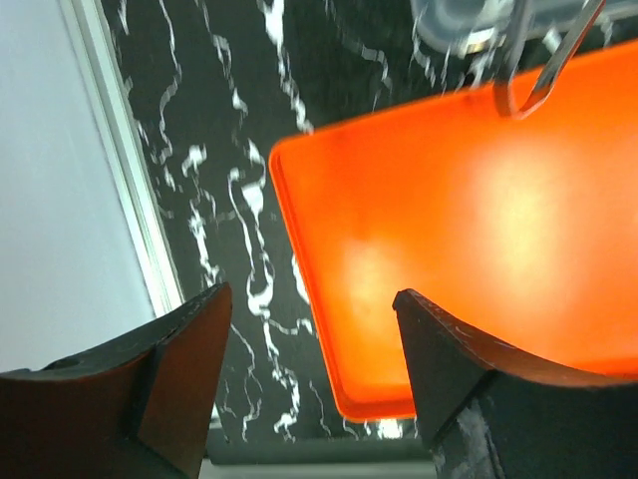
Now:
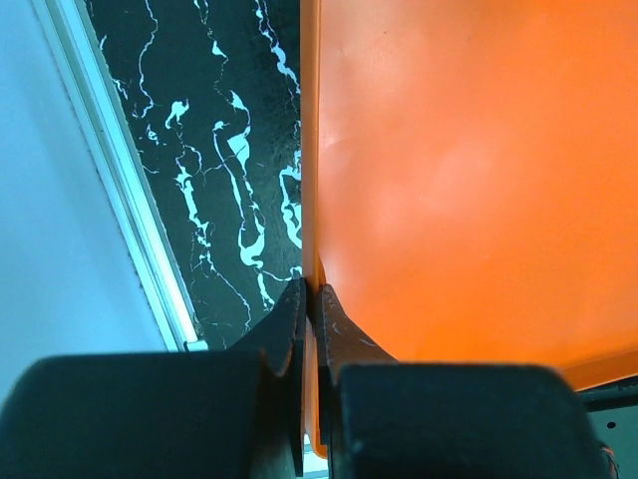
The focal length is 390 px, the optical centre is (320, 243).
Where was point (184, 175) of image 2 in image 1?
[198, 220]
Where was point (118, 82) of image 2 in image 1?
[139, 125]
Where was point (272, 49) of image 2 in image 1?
[292, 106]
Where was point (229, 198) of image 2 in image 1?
[240, 246]
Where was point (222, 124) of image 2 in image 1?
[238, 173]
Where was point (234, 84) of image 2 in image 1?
[252, 135]
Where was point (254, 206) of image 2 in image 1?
[264, 255]
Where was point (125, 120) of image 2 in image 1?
[144, 162]
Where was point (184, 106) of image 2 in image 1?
[202, 152]
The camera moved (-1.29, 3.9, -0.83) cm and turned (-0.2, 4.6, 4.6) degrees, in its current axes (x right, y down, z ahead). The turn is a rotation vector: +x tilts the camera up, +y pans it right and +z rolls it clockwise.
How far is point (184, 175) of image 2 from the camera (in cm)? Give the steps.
In image 1: (198, 220)
Lens distortion: small
Corrected for the turn = (198, 220) rotated by (0.2, -4.6, -4.6) degrees = (161, 229)
Disparity in y = 229 - 175 = 54 px
Pixels from centre = 229 - 243 = -14 px
Depth = (focal length * move down - pixels from centre * move ahead) / disparity = (390 * 3.9 - (-14) * (-0.83)) / 54 = (1521 - 11.62) / 54 = 1509.38 / 54 = 28.0 cm
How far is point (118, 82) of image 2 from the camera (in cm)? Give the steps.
In image 1: (139, 125)
Lens distortion: small
Corrected for the turn = (139, 125) rotated by (0.2, -4.6, -4.6) degrees = (90, 135)
Disparity in y = 135 - 82 = 53 px
Pixels from centre = 135 - 243 = -108 px
Depth = (focal length * move down - pixels from centre * move ahead) / disparity = (390 * 3.9 - (-108) * (-0.83)) / 53 = (1521 - 89.64) / 53 = 1431.36 / 53 = 27.0 cm
